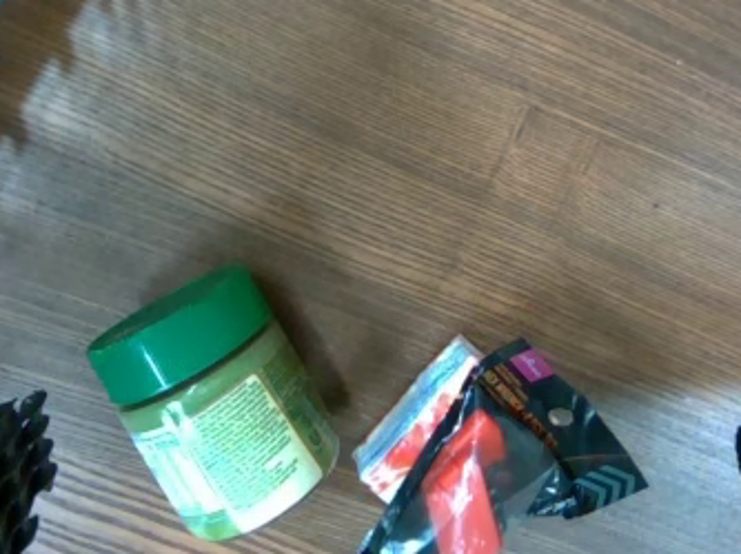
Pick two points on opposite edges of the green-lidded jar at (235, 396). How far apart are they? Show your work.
Real size: about 6.4 cm
Edges: (139, 452), (299, 361)
Apparent size = sqrt((299 - 139)^2 + (452 - 361)^2) = 184 px
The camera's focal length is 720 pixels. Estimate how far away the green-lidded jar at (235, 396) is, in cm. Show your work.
Distance from the camera = focal length * real size / apparent size = 720 * 6.4 / 184 = 25.0 cm
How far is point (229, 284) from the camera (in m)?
0.26
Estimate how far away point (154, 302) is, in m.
0.30
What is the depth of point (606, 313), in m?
0.34
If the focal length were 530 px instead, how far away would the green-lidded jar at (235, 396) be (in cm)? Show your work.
Distance from the camera = focal length * real size / apparent size = 530 * 6.4 / 184 = 18.4 cm
